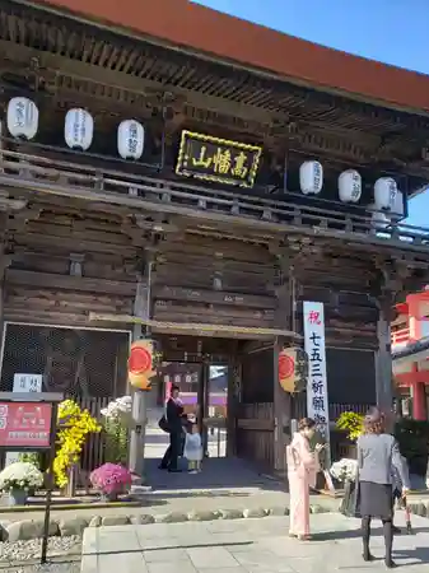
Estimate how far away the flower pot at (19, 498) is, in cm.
731.6
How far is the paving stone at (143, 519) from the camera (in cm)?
698.4
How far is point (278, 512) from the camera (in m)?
7.637
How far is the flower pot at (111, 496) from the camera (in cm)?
778.1
